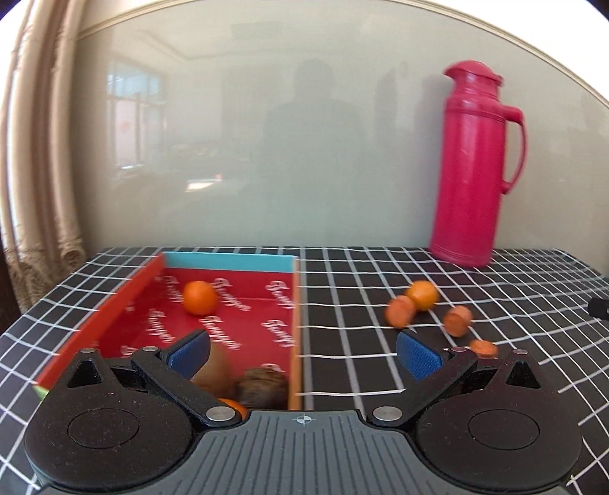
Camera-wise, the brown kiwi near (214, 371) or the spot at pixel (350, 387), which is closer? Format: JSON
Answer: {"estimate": "brown kiwi near (214, 371)"}
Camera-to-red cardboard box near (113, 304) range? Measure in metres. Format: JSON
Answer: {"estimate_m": 0.215}
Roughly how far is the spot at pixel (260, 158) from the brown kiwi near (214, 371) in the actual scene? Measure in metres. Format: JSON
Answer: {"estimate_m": 0.427}
